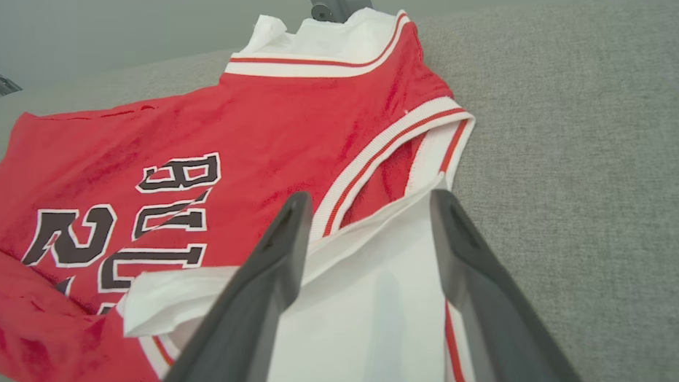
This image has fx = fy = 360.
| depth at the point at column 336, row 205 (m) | 0.171 |
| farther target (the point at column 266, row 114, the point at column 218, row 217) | point at column 266, row 114 |
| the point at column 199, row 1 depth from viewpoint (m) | 0.515 |
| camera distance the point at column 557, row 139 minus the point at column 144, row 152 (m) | -0.102 |
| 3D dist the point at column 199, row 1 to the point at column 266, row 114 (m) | 0.395 |
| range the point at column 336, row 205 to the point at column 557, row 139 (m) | 0.107 |
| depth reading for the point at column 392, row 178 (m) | 0.178 |
